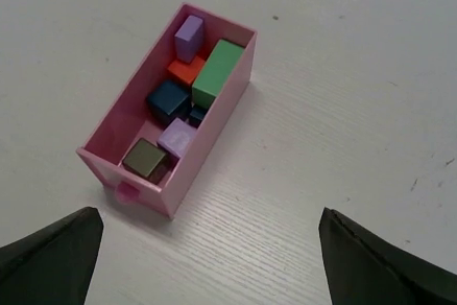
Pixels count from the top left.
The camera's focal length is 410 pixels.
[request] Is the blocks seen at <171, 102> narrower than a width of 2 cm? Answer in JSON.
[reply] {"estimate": false}
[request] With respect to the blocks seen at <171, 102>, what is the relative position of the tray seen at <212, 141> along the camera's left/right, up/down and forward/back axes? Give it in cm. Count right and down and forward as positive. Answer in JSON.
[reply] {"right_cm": 3.6, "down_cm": 3.4, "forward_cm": 0.8}
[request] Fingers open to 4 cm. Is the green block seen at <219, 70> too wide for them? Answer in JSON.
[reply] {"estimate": false}
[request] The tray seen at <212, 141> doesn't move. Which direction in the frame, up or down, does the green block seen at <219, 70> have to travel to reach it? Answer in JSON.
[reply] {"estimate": "down"}
